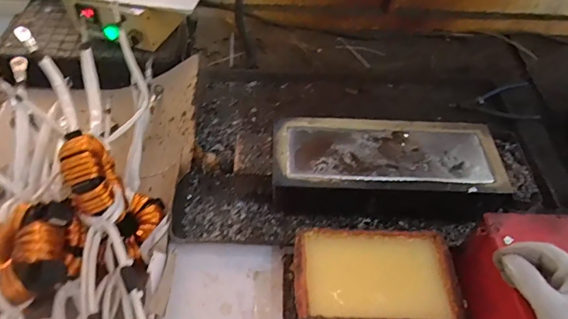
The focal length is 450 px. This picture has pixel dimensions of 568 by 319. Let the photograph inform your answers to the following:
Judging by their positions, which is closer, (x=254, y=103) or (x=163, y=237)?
(x=163, y=237)

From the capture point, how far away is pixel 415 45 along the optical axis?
1.079 metres

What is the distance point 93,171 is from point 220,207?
0.209 m

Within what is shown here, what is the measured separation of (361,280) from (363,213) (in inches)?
5.35

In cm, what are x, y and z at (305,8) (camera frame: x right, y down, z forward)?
(5.1, -36.3, 109.7)

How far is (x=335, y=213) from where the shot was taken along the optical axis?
0.713 metres

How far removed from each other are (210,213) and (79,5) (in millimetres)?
507

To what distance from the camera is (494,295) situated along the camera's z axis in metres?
0.542

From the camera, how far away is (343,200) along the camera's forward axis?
694 millimetres

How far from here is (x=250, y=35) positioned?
3.436 feet

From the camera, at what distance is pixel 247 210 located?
2.275 ft

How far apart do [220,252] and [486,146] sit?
43.6cm

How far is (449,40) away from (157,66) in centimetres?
67.0

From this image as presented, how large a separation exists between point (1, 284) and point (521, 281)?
0.576 meters

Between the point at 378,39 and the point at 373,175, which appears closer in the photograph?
the point at 373,175

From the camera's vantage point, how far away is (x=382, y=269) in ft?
1.922

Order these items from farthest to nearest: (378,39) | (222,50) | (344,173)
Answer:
(378,39) > (222,50) > (344,173)

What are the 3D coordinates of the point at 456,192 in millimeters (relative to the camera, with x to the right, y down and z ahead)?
(243, 46, 636)

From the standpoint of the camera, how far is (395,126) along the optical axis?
71.7cm

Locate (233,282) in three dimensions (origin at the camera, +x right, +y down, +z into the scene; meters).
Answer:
(-0.070, 0.171, 0.617)

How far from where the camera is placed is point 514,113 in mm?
841

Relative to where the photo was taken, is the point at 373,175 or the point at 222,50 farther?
the point at 222,50

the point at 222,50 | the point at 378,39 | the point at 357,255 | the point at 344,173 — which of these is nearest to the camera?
the point at 357,255
